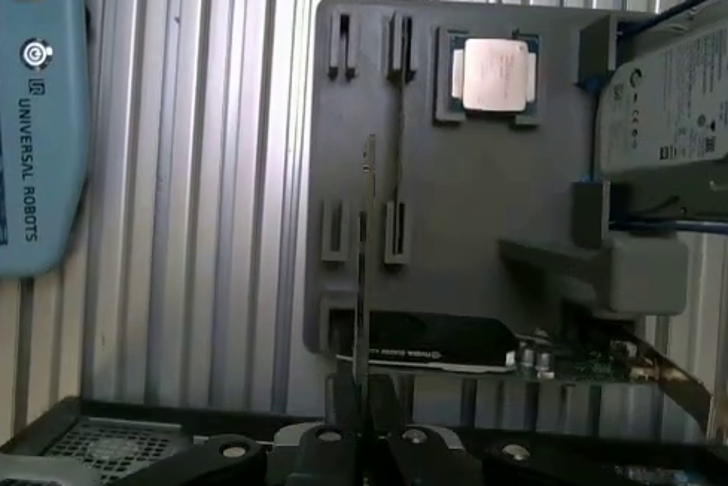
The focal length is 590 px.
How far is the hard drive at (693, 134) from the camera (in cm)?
27.4
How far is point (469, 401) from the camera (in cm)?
36.6
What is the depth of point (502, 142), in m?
0.355
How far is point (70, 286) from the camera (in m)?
0.359
